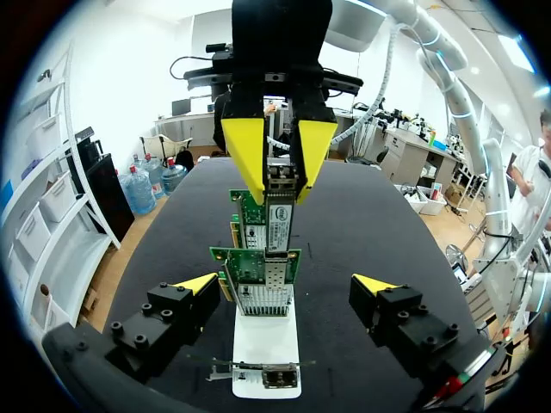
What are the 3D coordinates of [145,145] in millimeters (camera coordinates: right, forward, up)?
(-1624, 1556, 755)

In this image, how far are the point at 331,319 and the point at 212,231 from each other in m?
0.264

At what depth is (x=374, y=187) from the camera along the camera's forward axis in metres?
0.520

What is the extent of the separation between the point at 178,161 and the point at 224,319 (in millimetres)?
2026

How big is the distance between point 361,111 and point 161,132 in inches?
120.75

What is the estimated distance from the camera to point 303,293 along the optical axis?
0.247 meters

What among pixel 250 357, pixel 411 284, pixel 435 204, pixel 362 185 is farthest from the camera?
pixel 435 204

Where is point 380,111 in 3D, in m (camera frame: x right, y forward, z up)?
(1.110, 1.653, 1.145)

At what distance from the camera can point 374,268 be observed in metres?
0.286

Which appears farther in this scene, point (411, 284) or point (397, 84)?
point (397, 84)

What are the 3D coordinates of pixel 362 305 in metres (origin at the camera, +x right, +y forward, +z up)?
(0.043, 0.083, -0.052)

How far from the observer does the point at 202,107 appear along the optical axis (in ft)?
7.696

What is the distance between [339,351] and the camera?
17.5 cm

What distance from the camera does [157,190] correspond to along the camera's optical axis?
61.44 inches

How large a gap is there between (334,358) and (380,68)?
133.75 inches

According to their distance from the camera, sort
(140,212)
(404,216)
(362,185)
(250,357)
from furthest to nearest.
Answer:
(140,212) → (362,185) → (404,216) → (250,357)

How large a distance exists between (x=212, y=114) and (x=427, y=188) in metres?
2.852

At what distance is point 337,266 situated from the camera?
0.290 m

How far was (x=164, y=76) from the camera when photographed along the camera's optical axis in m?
1.776

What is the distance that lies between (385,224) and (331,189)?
17.5cm

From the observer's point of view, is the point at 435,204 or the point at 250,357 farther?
the point at 435,204

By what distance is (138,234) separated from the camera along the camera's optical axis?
3.957 feet

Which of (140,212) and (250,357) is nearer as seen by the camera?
(250,357)
